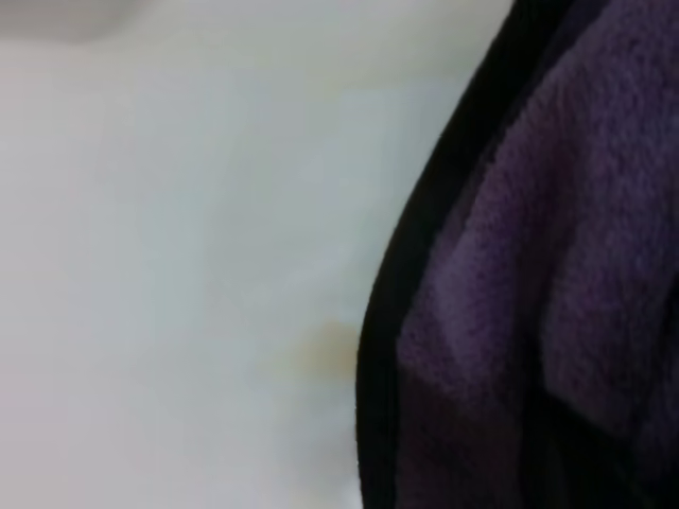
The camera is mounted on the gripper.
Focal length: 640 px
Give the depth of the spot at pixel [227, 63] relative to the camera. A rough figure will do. 13 cm
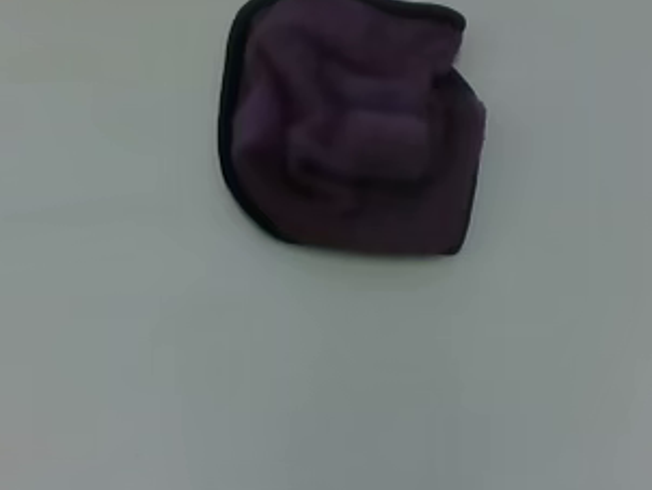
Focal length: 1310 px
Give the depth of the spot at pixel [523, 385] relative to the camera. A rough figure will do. 53 cm
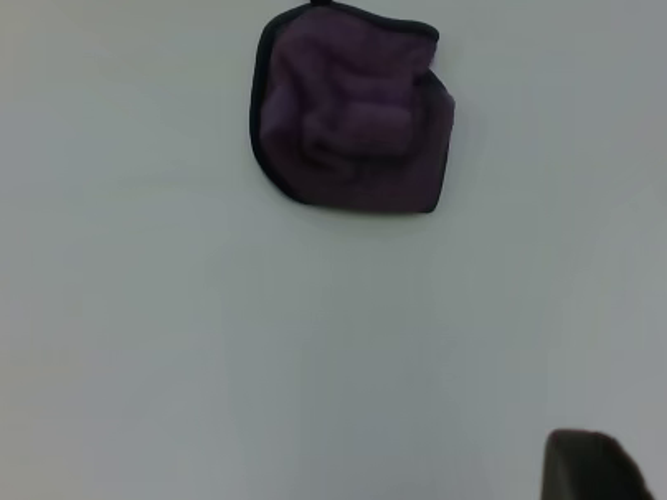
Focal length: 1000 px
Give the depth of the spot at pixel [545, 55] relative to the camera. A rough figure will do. 63 cm
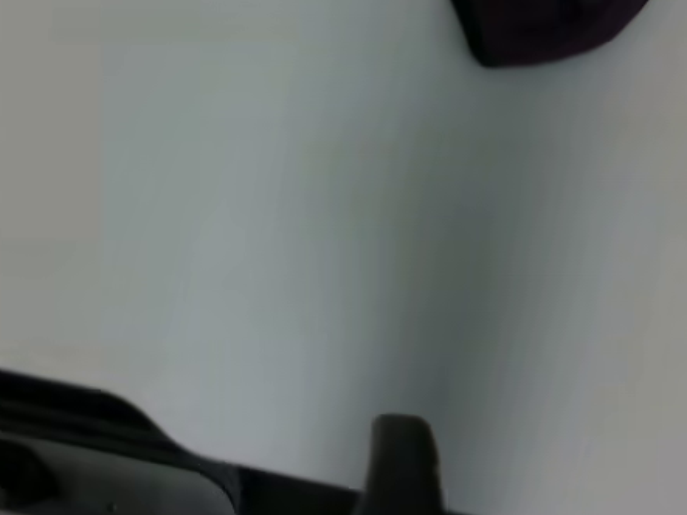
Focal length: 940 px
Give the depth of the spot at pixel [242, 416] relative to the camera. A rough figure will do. 51 cm
